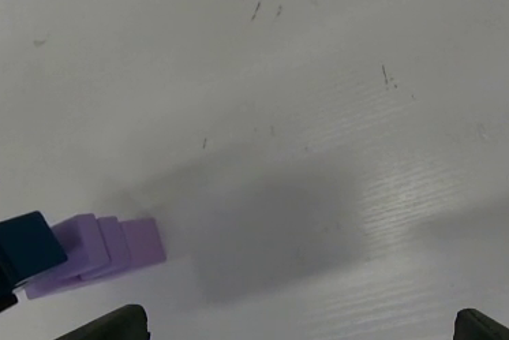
lateral correction for the dark blue notched block seen at (23, 243)	left
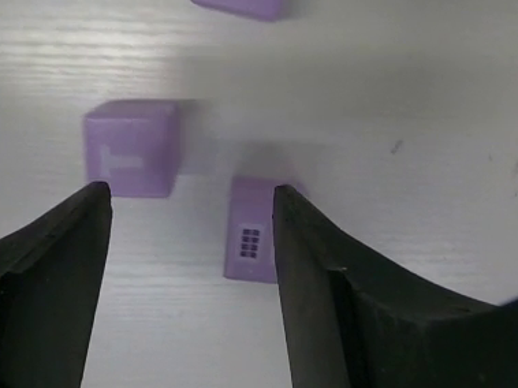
lateral correction for the purple cube seen at (250, 200)	right
